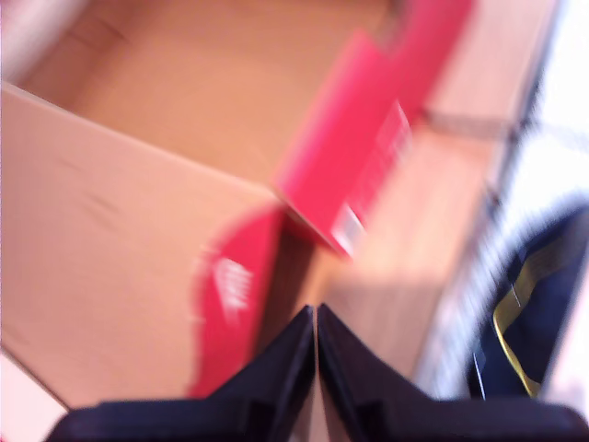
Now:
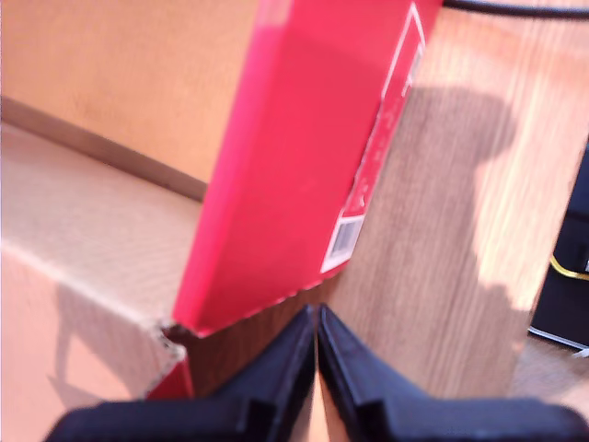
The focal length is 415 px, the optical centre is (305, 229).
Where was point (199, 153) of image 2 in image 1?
[244, 179]
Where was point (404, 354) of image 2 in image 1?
[361, 312]
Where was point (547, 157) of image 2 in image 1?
[457, 195]
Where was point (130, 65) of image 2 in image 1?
[210, 126]
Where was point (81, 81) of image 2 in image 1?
[174, 132]
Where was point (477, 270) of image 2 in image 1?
[413, 258]
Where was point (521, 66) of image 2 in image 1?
[445, 146]
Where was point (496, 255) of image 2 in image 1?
[425, 250]
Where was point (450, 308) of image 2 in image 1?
[394, 282]
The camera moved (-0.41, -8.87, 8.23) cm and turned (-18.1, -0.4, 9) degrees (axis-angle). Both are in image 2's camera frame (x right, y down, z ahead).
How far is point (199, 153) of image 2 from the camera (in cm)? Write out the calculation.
In image 1: (244, 179)
Lens distortion: small
With the camera's turn undone = (244, 179) rotated by (18.1, 0.4, -9) degrees = (223, 48)
Parallax in y = 48 - 153 = -105 px
Pixels from centre = 48 - 229 = -181 px
Depth = (focal length * move down - pixels from centre * move ahead) / parallax = (415 * (-8.87) - (-181) * 8.23) / (-105) = (-3681.05 - (-1489.63)) / (-105) = -2191.42 / (-105) = 20.9 cm
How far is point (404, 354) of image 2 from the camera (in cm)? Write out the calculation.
In image 1: (361, 312)
Lens distortion: small
With the camera's turn undone = (361, 312) rotated by (18.1, 0.4, -9) degrees = (365, 170)
Parallax in y = 170 - 354 = -184 px
Pixels from centre = 170 - 229 = -59 px
Depth = (focal length * move down - pixels from centre * move ahead) / parallax = (415 * (-8.87) - (-59) * 8.23) / (-184) = (-3681.05 - (-485.57)) / (-184) = -3195.48 / (-184) = 17.4 cm
